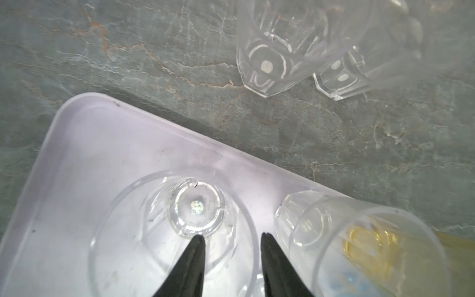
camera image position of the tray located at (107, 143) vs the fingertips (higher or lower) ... higher
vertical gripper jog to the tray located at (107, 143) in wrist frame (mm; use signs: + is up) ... 16
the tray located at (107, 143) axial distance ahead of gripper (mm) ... 90
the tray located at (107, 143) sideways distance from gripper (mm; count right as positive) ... -122
